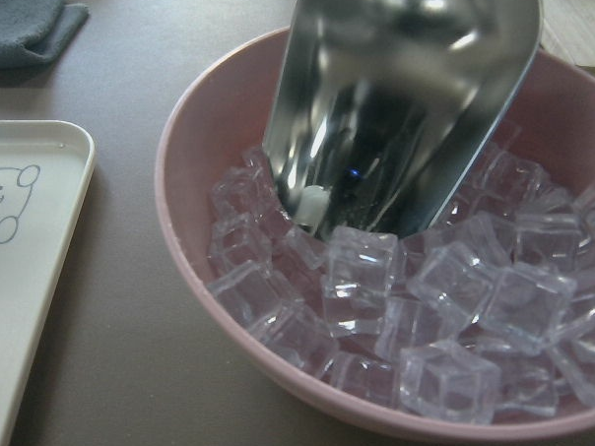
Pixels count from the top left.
camera to the surface at (394, 441) distance pls
A) 9.5 cm B) 19.8 cm C) 41.2 cm D) 85.5 cm
B
how far away is the surface at (212, 57) from the camera in this shot
A) 37.2 cm B) 60.9 cm
A
Judging from the image, how far is the surface at (212, 57) from the surface at (143, 260)?
A) 13.6 cm B) 19.7 cm
B
How long would a straight line from the surface at (19, 259) to the surface at (366, 223) be?
A) 11.1 cm B) 18.6 cm
B
What's the depth of the surface at (366, 223) in this frame?
A) 20.3 cm B) 58.3 cm C) 34.4 cm D) 98.7 cm
A
What is the distance between the camera and the surface at (47, 345)?
A) 9.4 cm B) 22.0 cm C) 6.2 cm D) 14.4 cm
B
The surface at (143, 260): less than 60 cm from camera?
A) Yes B) No
A
What's the depth of the surface at (19, 259) in this frame?
A) 24.5 cm B) 44.8 cm
A
